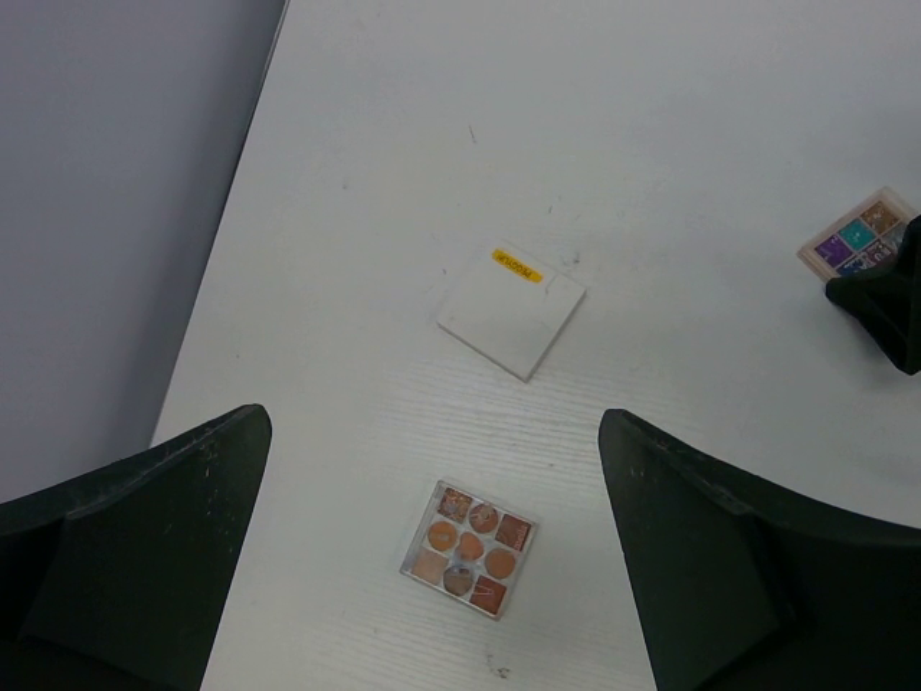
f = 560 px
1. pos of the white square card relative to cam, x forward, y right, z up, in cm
39.2, 3.9, 3.3
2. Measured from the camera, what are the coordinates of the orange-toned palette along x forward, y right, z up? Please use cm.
36.3, 1.1, -12.5
